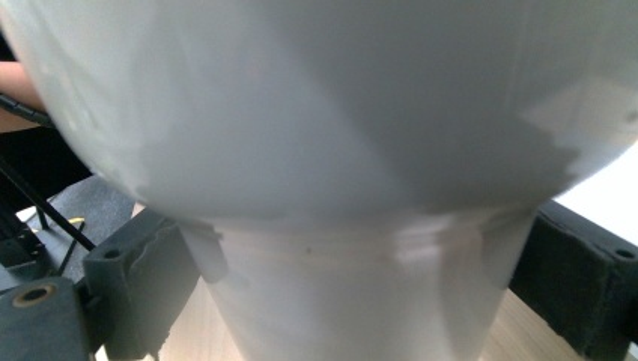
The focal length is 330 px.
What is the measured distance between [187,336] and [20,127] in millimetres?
260

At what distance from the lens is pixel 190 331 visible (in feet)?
0.593

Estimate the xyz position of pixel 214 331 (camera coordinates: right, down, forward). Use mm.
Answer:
(-57, 84, 179)

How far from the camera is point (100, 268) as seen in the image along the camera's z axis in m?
0.063

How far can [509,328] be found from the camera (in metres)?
0.165

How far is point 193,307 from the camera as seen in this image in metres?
0.194

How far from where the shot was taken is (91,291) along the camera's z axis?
65 mm

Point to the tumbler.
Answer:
(339,151)

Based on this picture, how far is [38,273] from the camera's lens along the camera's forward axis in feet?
3.755

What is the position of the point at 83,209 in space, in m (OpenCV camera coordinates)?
(-1.059, 0.134, 1.463)

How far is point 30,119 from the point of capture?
278 millimetres

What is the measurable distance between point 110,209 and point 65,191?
363 mm

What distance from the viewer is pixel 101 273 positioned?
63 mm
